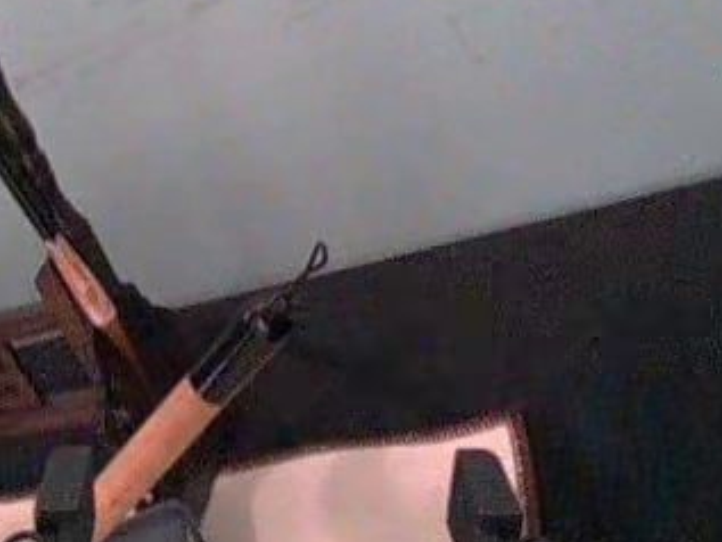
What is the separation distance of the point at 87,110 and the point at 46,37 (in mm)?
45

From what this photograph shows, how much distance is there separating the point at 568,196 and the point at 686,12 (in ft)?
0.345

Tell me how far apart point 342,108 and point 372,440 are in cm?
17.5

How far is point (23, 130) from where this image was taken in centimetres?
30.1

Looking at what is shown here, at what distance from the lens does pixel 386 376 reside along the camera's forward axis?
41.1 cm

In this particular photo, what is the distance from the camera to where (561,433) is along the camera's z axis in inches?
13.80

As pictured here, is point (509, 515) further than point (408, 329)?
No

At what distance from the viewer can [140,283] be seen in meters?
0.536

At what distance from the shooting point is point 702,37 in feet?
1.391

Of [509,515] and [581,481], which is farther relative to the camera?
[581,481]

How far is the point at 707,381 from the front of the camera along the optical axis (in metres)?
0.348

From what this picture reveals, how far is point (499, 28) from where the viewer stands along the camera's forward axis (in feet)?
1.407

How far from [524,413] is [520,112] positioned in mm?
162

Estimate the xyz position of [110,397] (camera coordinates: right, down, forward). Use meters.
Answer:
(-0.094, 0.047, 0.332)

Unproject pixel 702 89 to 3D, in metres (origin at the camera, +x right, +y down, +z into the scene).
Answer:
(0.158, -0.086, 0.438)

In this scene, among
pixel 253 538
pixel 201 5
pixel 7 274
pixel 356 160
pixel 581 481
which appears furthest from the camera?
pixel 7 274

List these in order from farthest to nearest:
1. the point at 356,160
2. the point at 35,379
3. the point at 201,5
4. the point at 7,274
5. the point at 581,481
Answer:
the point at 7,274 > the point at 356,160 > the point at 201,5 > the point at 35,379 > the point at 581,481

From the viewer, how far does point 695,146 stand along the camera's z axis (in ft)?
1.488

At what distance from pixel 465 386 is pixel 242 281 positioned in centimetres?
18.2

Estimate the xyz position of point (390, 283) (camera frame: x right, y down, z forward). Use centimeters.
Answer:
(1.4, 0.6, 47.2)

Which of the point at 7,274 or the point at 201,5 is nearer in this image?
the point at 201,5

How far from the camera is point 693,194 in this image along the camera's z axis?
17.58 inches

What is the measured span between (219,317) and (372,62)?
0.166m
